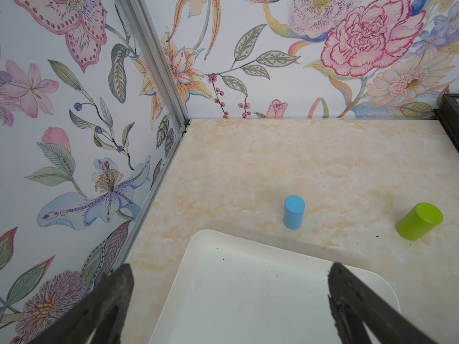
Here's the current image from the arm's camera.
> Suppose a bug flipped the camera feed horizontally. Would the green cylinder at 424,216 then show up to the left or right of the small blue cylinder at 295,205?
Left
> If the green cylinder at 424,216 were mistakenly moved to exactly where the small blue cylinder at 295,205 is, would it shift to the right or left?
Left
